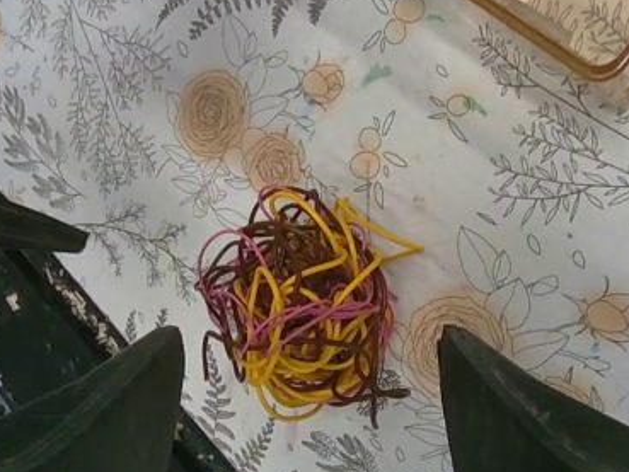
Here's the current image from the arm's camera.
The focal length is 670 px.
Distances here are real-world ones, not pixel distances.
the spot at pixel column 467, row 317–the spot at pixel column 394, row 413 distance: 1.9 in
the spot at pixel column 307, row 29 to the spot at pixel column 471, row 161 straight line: 3.5 in
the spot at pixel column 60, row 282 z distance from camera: 14.4 in
